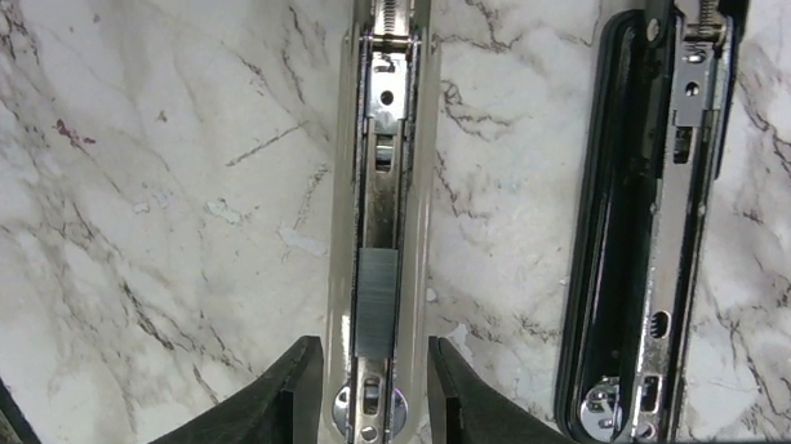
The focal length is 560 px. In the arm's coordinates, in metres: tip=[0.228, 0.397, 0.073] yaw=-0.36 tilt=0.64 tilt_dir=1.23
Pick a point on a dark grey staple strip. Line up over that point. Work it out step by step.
Dark grey staple strip: at (376, 278)
Where the gripper would land: (381, 316)
Error right in the image ≈ -0.001 m
Error up in the image ≈ 0.012 m
Image right, in the arm's axes = (cos(yaw), sin(yaw)) = (cos(-0.36), sin(-0.36)) = (0.936, -0.352)
Image up, in the arm's axes = (-sin(yaw), cos(yaw)) = (0.352, 0.936)
Move = error right × image right + error up × image up = -0.001 × (0.936, -0.352) + 0.012 × (0.352, 0.936) = (0.003, 0.012) m
Goal = tip + move = (0.228, 0.397) + (0.003, 0.012) = (0.231, 0.409) m
Distance to move = √(0.003² + 0.012²) = 0.012 m
Lined up before moving (within 0.02 m)? 0.012 < 0.02, so yes
